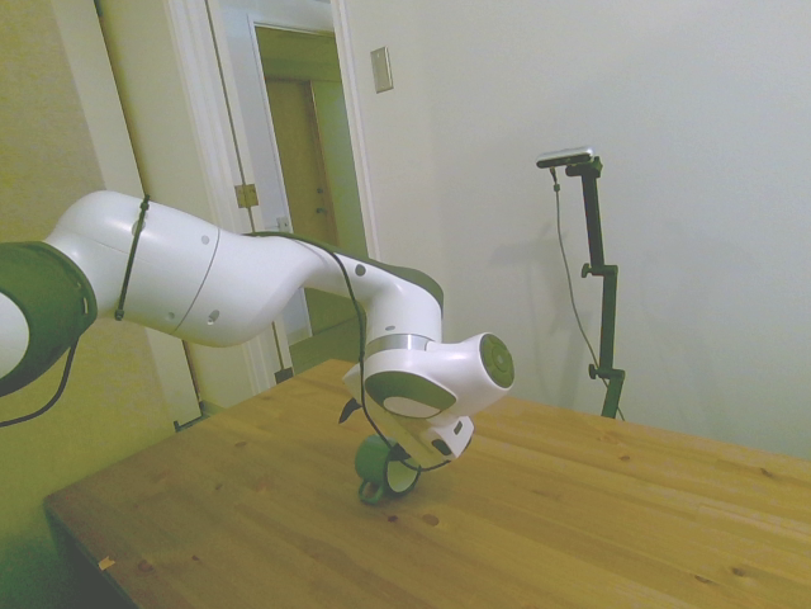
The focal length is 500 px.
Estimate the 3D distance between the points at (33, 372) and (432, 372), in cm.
36.2
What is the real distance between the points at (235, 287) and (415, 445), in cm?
41.1
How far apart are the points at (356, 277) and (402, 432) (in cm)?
27.4
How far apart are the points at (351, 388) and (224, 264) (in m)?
0.36
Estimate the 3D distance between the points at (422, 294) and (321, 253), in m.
0.14
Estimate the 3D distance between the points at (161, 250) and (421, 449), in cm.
47.5
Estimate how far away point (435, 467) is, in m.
0.74
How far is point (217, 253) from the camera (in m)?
0.43
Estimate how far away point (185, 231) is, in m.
0.42
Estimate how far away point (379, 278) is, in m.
0.60
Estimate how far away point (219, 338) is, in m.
0.45
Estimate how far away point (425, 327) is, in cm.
58.8
